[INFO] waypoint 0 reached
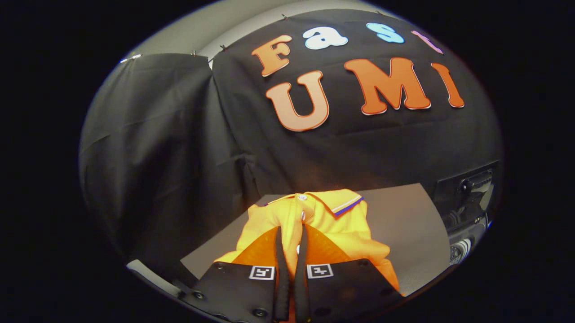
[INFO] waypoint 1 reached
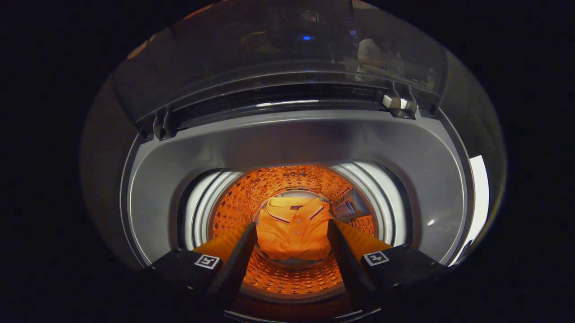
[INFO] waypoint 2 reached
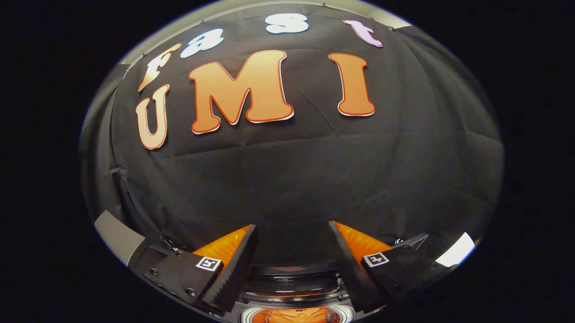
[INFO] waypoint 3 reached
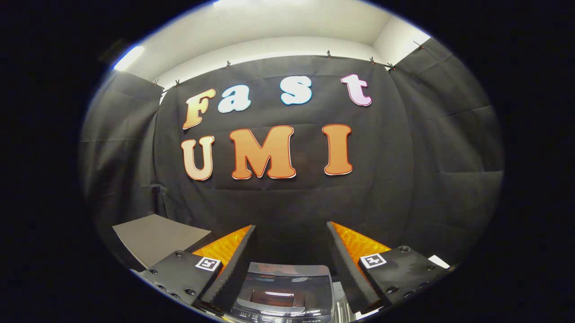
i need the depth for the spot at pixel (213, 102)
about 33.0 in
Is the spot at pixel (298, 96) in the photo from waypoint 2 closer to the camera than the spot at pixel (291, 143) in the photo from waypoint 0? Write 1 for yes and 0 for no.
1
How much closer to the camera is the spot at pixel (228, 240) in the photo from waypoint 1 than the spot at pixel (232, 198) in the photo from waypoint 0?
25.4 in
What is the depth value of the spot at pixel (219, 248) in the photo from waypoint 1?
about 3.4 in
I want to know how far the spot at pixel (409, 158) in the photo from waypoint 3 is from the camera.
about 29.4 in
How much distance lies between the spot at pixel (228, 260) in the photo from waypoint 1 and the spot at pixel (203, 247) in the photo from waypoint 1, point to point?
about 1.2 in
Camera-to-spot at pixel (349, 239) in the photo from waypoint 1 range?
about 4.0 in
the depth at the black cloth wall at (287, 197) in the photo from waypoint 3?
about 31.2 in
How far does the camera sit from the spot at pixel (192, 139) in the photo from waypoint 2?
about 17.8 in
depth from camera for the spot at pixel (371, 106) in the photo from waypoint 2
about 17.6 in
